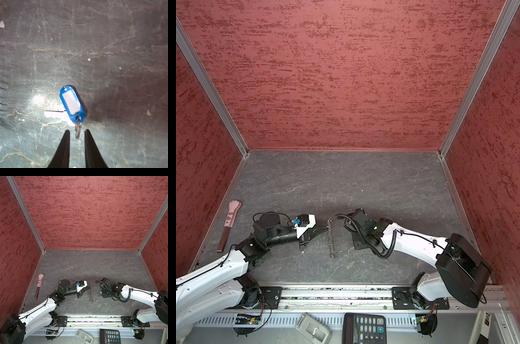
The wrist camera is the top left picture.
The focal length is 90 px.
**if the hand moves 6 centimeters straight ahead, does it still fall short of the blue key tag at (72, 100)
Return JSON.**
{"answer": false}

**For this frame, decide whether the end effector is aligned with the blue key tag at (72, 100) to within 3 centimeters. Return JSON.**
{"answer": true}

